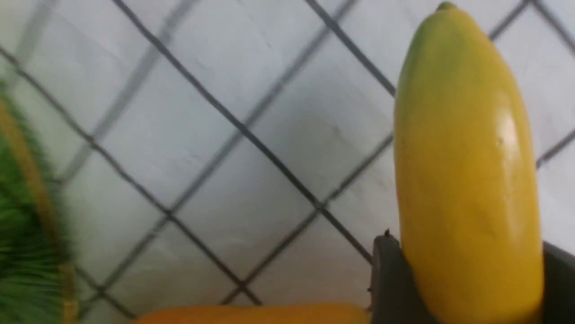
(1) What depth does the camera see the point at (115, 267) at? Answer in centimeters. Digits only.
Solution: 18.3
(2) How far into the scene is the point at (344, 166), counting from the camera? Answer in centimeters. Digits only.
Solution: 15.5
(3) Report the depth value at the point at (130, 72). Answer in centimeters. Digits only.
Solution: 15.9
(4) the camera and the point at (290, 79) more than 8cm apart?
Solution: Yes.
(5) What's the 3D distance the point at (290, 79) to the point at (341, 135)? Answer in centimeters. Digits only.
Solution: 2.8
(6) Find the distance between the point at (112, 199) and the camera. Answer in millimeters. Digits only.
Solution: 175
